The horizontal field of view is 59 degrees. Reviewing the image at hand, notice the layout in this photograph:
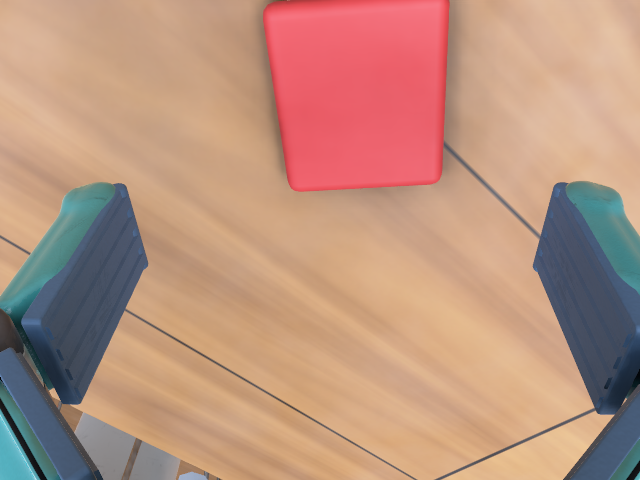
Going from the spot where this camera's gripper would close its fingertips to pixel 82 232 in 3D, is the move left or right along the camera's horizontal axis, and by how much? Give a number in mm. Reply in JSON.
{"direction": "left", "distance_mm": 52}

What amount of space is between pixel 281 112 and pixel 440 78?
47 mm

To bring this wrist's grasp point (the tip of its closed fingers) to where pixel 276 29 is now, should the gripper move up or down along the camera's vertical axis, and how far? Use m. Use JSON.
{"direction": "up", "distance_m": 0.052}

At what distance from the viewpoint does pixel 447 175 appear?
0.188m

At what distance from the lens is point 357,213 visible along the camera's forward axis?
0.199 m

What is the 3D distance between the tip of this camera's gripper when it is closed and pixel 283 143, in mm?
50

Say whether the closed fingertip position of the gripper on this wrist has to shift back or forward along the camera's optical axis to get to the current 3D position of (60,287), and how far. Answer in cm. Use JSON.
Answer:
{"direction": "back", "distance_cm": 3.3}

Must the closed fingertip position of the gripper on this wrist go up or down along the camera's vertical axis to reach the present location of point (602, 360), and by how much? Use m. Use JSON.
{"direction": "down", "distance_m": 0.026}

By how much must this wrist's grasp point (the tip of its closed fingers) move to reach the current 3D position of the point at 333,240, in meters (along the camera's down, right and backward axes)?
(0.004, 0.001, -0.071)

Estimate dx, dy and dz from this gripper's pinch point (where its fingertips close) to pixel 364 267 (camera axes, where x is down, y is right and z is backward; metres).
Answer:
(0.014, 0.013, -0.078)

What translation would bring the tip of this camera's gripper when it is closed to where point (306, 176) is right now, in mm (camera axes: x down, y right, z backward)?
(-16, -8, -45)

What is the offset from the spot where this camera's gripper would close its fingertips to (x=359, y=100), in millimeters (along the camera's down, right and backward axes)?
(-36, 7, -28)

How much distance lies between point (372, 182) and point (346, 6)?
0.055m

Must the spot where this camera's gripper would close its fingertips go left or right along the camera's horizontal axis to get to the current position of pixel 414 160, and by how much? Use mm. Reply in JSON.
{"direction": "right", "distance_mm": 25}

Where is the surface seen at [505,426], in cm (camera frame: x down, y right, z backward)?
(8.9, 8.9, -27.3)

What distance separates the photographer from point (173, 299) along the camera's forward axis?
229mm

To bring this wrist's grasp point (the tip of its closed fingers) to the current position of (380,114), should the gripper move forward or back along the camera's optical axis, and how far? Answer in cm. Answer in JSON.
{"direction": "forward", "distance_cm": 3.0}

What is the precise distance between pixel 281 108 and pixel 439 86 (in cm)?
4.6

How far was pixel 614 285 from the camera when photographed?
0.327ft

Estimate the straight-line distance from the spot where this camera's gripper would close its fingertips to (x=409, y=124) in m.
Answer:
0.049
